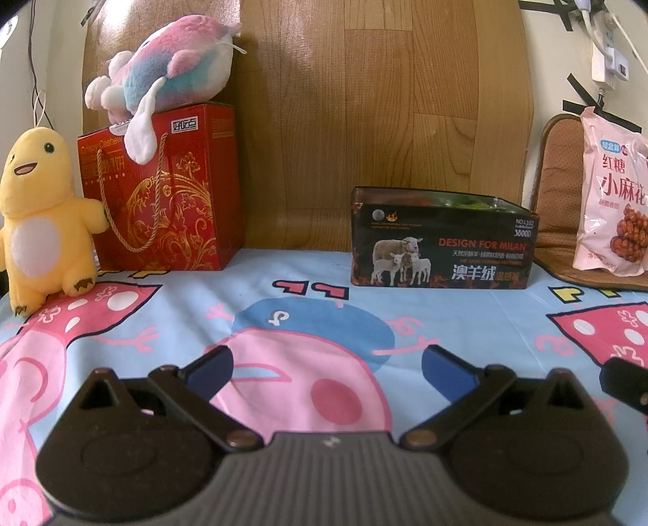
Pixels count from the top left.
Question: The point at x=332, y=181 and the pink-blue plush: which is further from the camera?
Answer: the point at x=332, y=181

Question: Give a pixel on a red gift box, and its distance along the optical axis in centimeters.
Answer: x=163, y=186, 28.7 cm

